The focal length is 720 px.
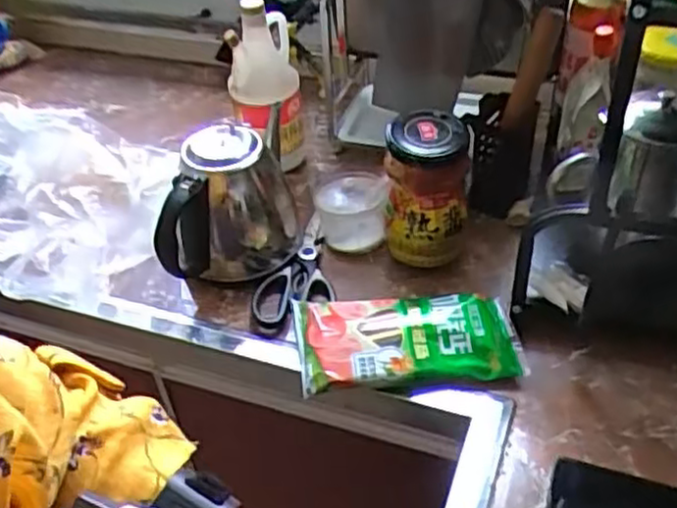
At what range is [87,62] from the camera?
1.270 metres

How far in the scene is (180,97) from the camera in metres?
1.141

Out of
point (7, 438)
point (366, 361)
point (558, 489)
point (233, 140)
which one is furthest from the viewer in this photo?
point (233, 140)

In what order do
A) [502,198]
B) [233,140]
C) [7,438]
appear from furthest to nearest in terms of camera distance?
[502,198] → [233,140] → [7,438]

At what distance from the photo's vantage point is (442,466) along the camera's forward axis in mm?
723

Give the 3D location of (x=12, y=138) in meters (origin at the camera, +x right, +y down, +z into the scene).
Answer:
(-0.369, -0.130, 0.814)

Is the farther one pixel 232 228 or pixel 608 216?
pixel 232 228

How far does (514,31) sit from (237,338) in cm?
50.4

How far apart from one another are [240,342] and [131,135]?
1.572 ft

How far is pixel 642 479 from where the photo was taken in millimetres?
589

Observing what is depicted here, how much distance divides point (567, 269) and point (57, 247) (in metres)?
0.542

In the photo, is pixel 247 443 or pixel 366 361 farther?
pixel 247 443

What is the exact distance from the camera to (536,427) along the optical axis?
0.647 meters

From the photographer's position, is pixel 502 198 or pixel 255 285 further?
pixel 502 198

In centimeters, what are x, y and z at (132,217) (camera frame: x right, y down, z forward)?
(-22.8, -4.1, 79.7)

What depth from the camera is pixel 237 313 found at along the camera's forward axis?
75.8 centimetres

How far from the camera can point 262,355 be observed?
2.365 ft

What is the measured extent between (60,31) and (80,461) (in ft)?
3.834

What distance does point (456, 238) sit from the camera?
78.9 centimetres

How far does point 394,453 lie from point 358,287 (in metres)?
0.178

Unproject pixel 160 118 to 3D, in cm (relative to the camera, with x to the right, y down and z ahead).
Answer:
(-25.9, -19.7, 104.6)

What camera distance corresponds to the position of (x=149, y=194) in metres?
0.812

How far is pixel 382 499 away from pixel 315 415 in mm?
128
